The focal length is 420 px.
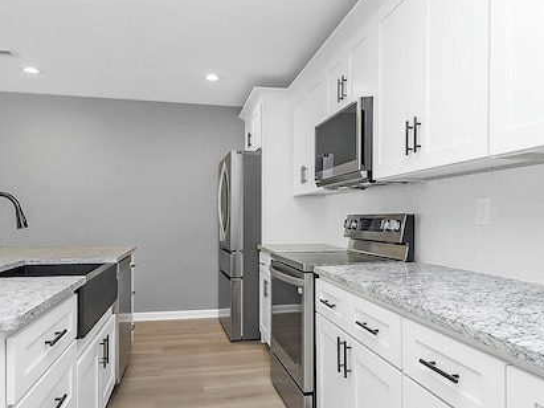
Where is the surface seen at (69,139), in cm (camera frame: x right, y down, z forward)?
(-210, -66, 441)

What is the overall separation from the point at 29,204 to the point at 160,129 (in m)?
1.54

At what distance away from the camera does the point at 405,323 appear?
1.25m

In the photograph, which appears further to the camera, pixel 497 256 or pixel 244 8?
pixel 244 8

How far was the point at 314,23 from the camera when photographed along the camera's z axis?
2.75 m

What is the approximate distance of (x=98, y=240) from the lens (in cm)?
443

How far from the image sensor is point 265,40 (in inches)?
118

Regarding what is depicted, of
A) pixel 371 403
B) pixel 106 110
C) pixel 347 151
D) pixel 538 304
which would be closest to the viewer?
pixel 538 304

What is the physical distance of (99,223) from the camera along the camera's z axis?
4.43 m

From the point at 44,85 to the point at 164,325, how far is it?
2.60 meters

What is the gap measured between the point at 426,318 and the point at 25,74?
3.95 metres

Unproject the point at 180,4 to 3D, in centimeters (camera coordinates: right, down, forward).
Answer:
(-53, -116, 252)

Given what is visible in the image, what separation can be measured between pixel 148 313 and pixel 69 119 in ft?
7.15

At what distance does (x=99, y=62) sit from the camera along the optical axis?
3462 millimetres

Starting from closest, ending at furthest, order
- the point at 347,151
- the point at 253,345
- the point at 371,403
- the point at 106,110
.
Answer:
the point at 371,403
the point at 347,151
the point at 253,345
the point at 106,110

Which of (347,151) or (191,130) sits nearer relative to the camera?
(347,151)

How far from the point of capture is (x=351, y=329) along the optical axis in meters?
1.64

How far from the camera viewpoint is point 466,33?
1451mm

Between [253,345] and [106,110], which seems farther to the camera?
[106,110]

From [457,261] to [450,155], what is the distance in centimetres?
63

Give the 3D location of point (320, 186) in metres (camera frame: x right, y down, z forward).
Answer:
(0.32, -0.11, 2.76)

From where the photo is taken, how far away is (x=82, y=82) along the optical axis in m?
3.96

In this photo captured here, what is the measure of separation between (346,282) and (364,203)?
53.2 inches
